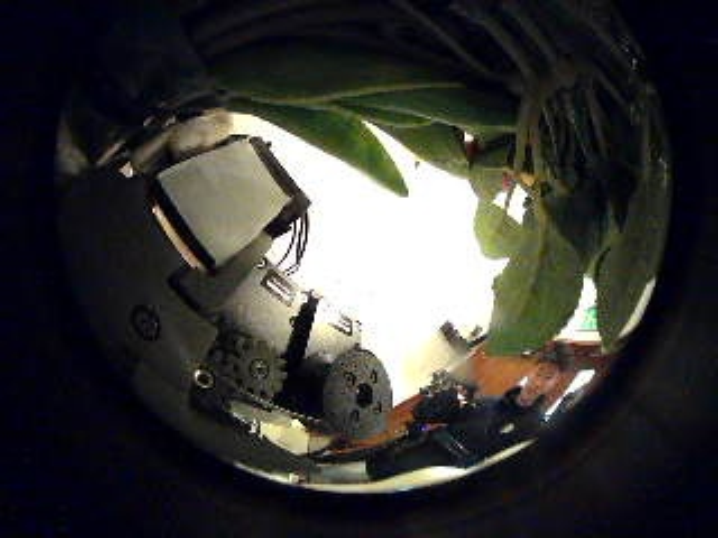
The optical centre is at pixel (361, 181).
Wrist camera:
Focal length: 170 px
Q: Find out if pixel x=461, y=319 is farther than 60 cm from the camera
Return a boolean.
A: true
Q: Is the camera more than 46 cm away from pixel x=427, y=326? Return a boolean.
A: true
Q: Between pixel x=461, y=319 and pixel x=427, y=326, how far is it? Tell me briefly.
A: 27.7 cm or so.
